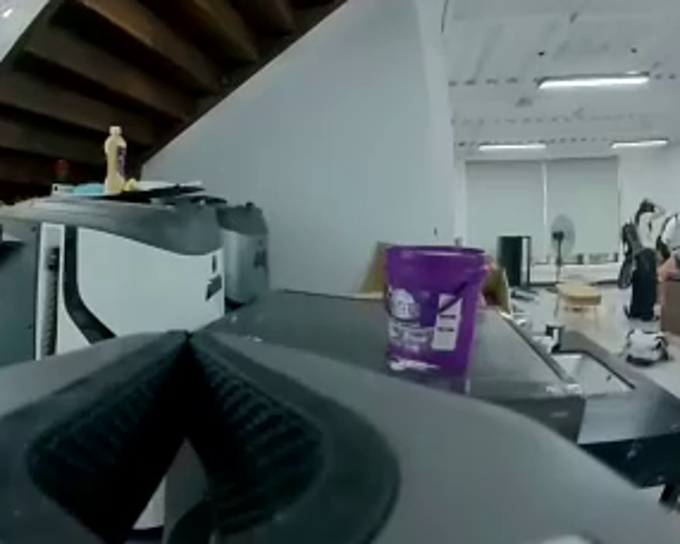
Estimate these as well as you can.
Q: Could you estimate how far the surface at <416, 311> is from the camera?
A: 601mm
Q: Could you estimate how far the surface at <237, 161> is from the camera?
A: 1923mm
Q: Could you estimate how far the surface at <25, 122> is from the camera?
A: 1139mm
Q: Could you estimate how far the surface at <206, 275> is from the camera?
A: 918mm
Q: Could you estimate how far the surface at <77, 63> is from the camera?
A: 980mm
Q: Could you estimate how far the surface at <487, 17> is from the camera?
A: 2292mm
